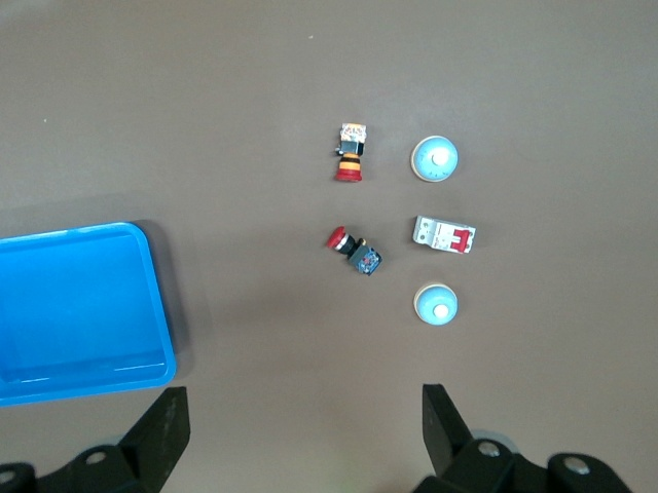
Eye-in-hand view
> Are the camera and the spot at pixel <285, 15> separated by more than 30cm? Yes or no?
yes
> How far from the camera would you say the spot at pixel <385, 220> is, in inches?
23.4in
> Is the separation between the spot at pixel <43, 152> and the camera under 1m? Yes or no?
yes
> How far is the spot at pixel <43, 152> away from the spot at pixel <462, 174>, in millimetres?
621mm
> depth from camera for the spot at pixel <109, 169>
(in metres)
0.590m
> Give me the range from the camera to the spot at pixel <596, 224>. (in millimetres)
587mm
